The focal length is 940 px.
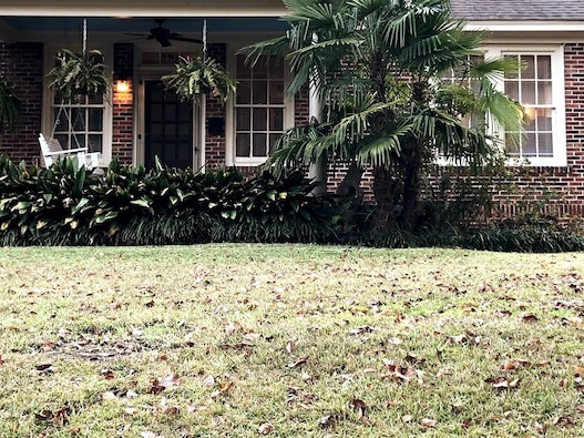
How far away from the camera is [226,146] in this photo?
15.1 metres

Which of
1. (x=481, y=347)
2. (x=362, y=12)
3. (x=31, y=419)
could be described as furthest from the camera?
(x=362, y=12)

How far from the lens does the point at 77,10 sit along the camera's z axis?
1320cm

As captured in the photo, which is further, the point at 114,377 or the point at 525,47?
the point at 525,47

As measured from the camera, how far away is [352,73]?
12119 millimetres

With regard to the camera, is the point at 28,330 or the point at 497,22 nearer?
the point at 28,330

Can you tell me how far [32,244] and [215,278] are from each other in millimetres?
4190

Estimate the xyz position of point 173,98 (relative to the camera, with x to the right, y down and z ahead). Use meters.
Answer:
(-2.00, -2.04, 15.62)

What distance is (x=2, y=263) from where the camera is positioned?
380 inches

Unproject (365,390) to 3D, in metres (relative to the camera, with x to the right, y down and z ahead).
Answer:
(0.40, 0.94, 5.32)

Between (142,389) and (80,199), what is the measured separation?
7.01 m

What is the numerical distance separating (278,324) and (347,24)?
6231mm

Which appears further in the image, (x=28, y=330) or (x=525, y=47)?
(x=525, y=47)

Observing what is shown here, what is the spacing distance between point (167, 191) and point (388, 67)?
3.29m

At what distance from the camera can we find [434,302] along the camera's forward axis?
731 centimetres

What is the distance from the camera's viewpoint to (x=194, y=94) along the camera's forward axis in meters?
12.9

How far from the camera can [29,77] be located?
1505 centimetres

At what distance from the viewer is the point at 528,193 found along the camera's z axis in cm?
1376

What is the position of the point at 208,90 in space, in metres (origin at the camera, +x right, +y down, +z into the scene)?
(-1.22, -1.89, 13.62)

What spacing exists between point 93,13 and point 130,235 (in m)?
3.51

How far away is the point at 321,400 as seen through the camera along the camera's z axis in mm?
5190

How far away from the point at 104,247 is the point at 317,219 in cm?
288

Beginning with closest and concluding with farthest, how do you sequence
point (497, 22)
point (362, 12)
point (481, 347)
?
point (481, 347)
point (362, 12)
point (497, 22)
